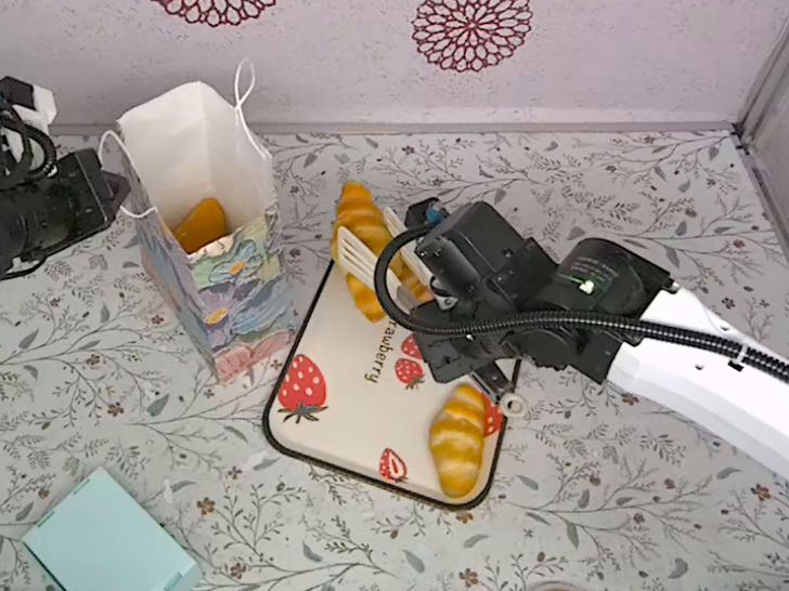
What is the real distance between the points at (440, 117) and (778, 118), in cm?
51.1
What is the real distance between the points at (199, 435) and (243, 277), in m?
0.223
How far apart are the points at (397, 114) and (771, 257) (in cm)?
56.7
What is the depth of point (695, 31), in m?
1.167
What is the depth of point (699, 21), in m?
1.146
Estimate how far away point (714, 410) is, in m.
0.478
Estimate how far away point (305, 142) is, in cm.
123.5
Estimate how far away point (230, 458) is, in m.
0.915
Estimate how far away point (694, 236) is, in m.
1.119
